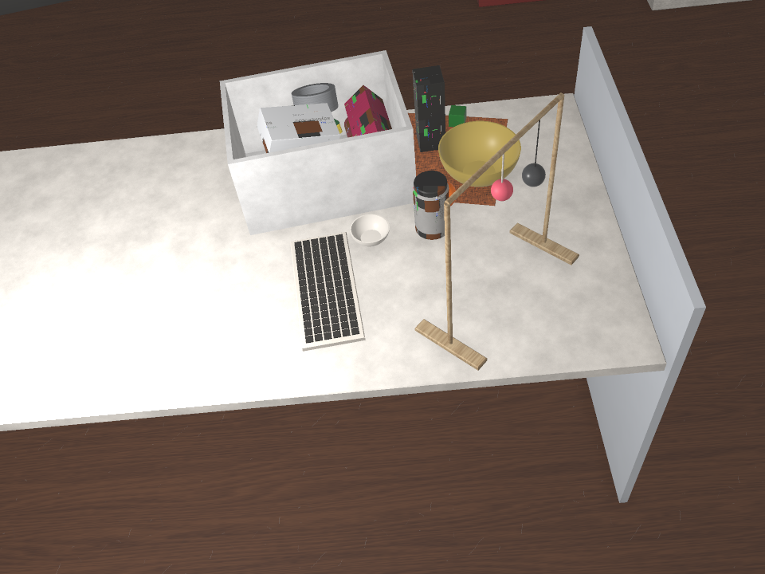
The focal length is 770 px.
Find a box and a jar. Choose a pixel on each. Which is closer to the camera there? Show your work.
Box: at (429, 107), depth ~ 181.2 cm
Jar: at (429, 204), depth ~ 163.5 cm
Comparison: 163.5 < 181.2
Answer: jar
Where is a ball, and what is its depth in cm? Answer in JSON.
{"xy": [502, 190], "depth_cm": 135.5}
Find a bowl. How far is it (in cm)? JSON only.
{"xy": [477, 150], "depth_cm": 188.0}
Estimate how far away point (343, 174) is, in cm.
169.9
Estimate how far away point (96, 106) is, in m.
3.22
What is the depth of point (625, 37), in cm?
322.4
